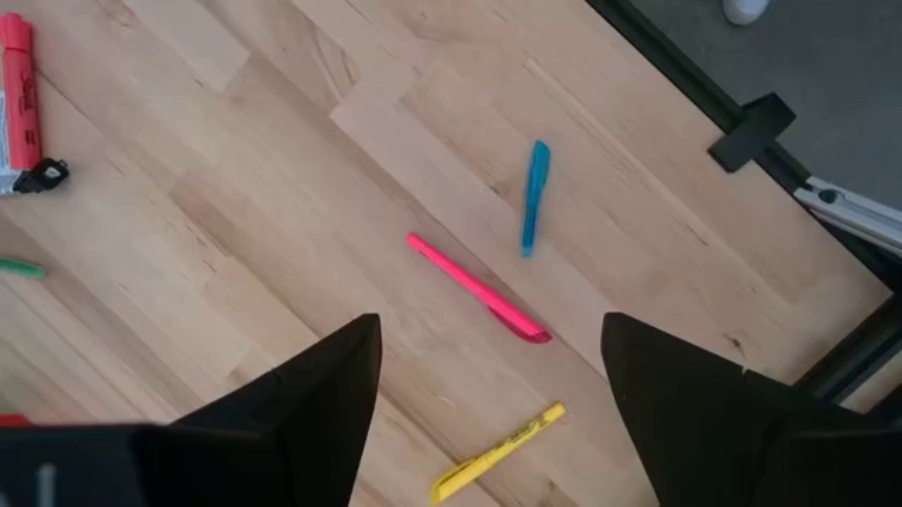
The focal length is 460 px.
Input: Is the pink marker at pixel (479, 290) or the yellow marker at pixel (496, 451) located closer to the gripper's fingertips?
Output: pink marker
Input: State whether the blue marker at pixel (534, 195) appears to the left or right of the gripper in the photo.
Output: right
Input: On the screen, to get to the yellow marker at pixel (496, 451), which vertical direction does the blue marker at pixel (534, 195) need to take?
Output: down
